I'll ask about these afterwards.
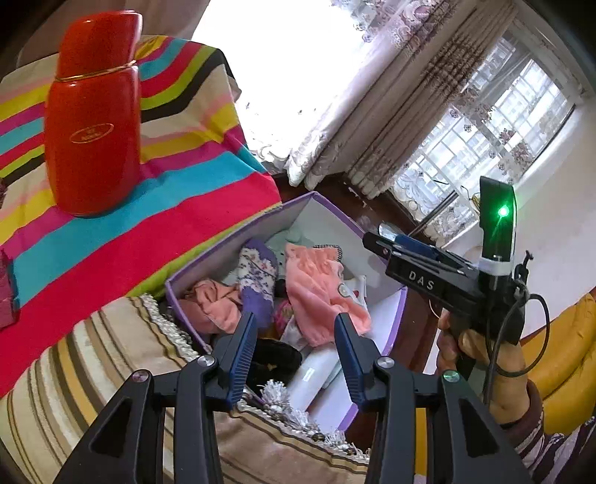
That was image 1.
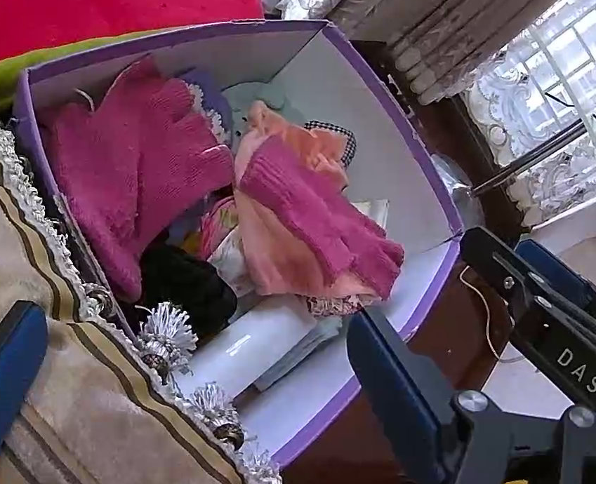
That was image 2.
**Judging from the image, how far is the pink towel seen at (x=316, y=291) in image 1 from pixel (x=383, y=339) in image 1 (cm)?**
Somewhere around 12.7 cm.

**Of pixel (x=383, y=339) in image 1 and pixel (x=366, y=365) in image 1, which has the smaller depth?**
Pixel (x=366, y=365) in image 1, I think.

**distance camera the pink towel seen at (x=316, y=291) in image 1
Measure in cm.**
It's roughly 33.0 cm from the lens.

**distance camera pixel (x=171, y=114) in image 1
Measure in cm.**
35.1 cm.

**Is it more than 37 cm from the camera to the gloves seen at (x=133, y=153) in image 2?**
no

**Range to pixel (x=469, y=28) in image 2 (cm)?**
Estimated at 143.6 cm.

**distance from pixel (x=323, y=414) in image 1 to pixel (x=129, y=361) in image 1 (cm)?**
Approximately 24.4 cm.

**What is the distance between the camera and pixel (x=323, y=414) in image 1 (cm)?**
24.7 cm, roughly.

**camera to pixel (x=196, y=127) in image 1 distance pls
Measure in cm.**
Pixel (x=196, y=127) in image 1 sits about 35.9 cm away.

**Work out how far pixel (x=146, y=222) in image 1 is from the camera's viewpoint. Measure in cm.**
Estimated at 22.7 cm.

